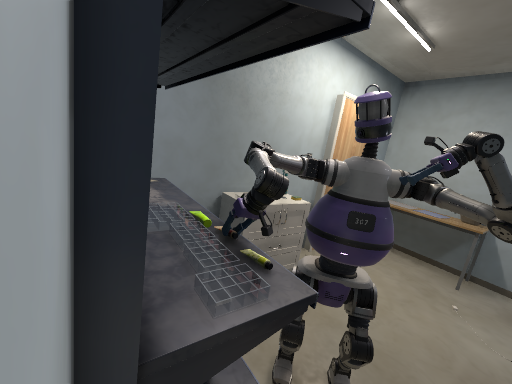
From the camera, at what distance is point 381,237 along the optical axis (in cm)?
101.7

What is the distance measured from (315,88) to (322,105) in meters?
0.23

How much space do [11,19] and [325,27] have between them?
521 mm

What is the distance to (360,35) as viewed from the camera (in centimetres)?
249.9

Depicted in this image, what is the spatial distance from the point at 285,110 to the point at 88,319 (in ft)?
7.97

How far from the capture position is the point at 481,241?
9.517ft

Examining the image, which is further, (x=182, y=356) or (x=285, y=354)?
(x=285, y=354)

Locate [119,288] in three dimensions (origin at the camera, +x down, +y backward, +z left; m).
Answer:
(0.100, -0.239, 0.141)

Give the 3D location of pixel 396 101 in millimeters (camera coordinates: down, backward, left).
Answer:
(-1426, -3652, -2214)

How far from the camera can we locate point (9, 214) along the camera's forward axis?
1.09 inches

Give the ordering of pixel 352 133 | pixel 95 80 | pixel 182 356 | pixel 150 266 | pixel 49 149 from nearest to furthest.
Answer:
pixel 49 149
pixel 95 80
pixel 182 356
pixel 150 266
pixel 352 133

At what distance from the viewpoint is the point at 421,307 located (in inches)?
89.40

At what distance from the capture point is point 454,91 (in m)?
3.17

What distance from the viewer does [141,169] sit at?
0.730ft

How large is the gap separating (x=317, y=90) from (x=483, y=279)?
3.16 meters

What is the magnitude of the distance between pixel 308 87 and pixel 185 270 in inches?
98.19

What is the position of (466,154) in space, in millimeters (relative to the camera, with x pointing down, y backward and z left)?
(-108, -669, -607)

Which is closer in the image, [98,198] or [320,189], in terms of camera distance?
[98,198]

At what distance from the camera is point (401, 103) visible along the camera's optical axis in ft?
12.13

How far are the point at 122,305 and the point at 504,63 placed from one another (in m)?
4.05

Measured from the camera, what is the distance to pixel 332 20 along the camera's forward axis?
1.335 ft

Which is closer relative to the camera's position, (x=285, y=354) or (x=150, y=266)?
(x=150, y=266)

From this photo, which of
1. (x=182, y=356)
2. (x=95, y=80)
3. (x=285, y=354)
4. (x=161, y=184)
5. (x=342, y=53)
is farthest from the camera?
(x=342, y=53)
